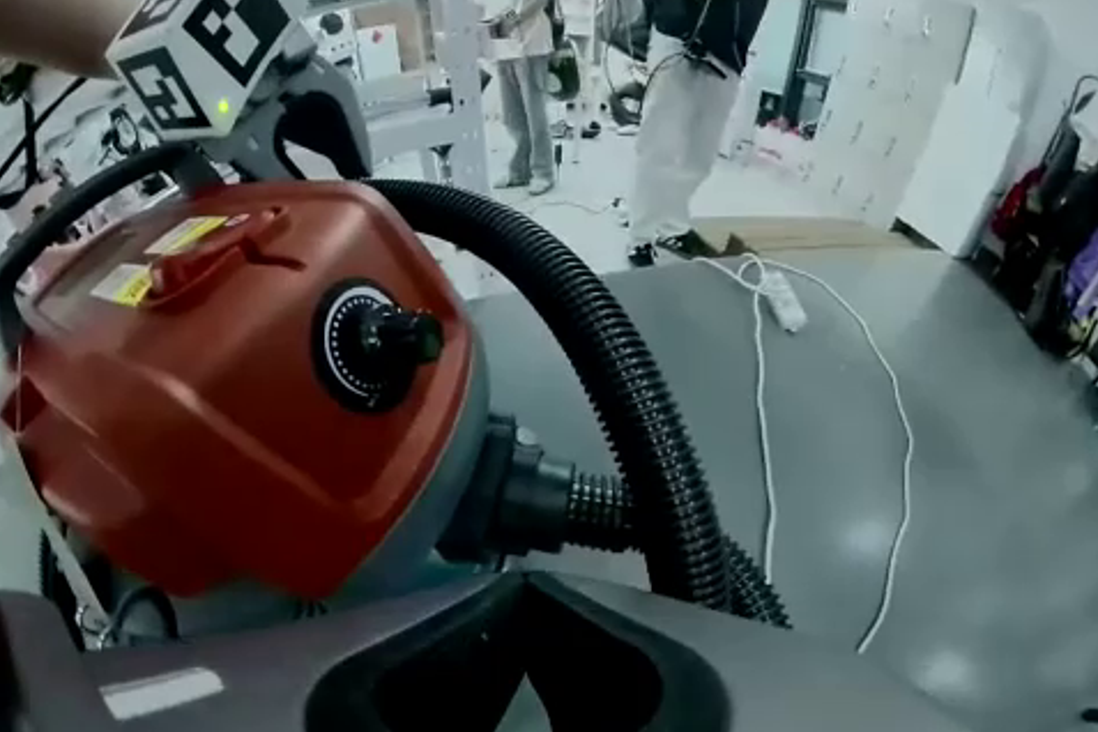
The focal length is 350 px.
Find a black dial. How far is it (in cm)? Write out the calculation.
Position in the image: (364, 341)
Edge pixels: (328, 390), (398, 307)
Size in pixels = √((398 - 328)² + (390 - 307)²) = 109 px
Physical size ≈ 3.7 cm
Depth = focal length × physical size / size in pixels = 350 × 3.7 / 109 = 11.9 cm
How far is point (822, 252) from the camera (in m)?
1.216
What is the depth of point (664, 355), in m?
0.648
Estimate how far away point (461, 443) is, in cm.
15.7
